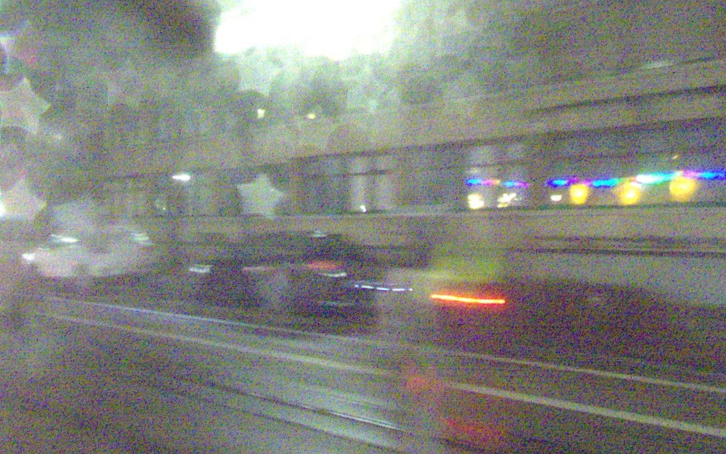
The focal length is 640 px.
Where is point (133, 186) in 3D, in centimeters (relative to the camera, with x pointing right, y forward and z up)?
(-1572, 4258, 267)

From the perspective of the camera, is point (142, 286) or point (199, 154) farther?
point (199, 154)

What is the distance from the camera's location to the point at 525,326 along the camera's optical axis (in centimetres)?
867

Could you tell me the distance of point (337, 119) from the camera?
1106 inches

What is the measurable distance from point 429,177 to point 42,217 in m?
25.1

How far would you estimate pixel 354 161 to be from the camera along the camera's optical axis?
1115 inches

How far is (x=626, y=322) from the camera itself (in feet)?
27.0

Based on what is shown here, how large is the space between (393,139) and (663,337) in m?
19.0

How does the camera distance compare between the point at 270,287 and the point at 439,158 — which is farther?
the point at 439,158

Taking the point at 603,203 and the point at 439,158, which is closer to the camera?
the point at 603,203

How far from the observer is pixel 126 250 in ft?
49.6

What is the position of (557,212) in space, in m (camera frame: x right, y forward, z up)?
(6.56, 22.36, 0.50)

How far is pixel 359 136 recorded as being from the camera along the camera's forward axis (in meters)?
27.4

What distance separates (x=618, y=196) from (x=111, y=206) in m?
29.9

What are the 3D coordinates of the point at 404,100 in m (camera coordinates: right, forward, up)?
(1.67, 26.15, 5.02)

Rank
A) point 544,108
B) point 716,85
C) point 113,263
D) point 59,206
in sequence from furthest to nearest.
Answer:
point 59,206 → point 544,108 → point 716,85 → point 113,263

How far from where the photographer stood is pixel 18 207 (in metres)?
36.7

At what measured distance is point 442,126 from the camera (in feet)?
81.9

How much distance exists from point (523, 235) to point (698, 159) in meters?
5.80

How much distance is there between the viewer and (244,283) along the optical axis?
11734 mm

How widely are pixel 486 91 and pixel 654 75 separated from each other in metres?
5.86

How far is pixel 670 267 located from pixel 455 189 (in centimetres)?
1360

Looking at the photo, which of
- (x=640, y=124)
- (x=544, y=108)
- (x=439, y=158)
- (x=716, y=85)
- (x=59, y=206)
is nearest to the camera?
(x=716, y=85)
